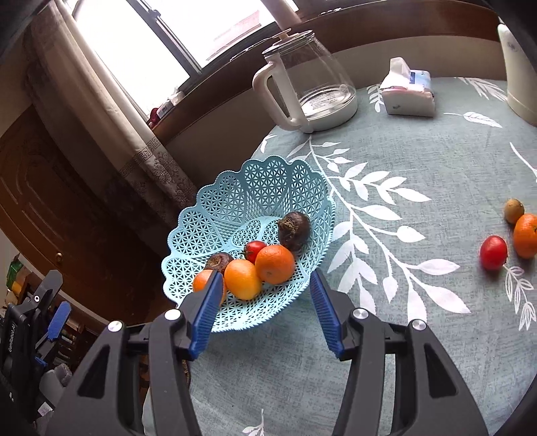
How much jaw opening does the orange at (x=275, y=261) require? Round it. Around 0.04 metres
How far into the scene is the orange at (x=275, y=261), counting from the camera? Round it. Around 0.19 metres
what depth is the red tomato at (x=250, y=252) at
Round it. Around 0.22 metres
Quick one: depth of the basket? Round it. Around 0.30 metres
